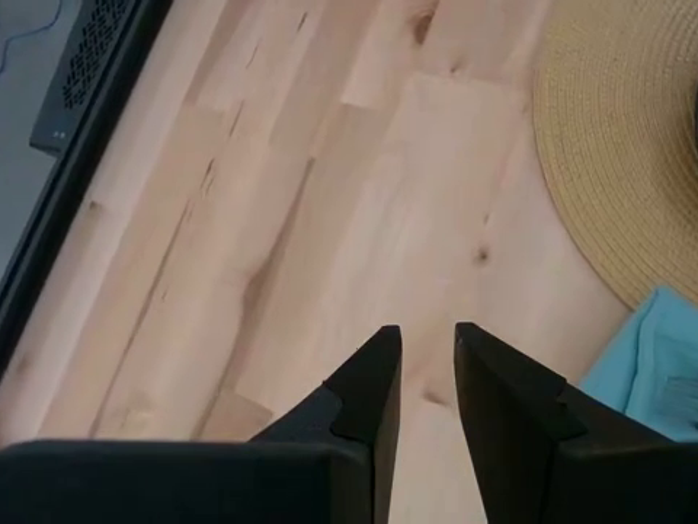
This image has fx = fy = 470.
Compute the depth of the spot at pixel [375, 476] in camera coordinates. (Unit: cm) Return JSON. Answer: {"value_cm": 6}
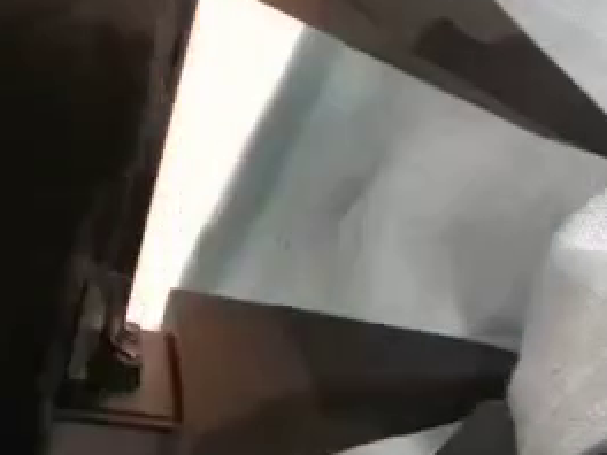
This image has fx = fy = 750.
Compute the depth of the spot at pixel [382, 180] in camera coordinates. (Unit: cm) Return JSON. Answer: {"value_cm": 18}
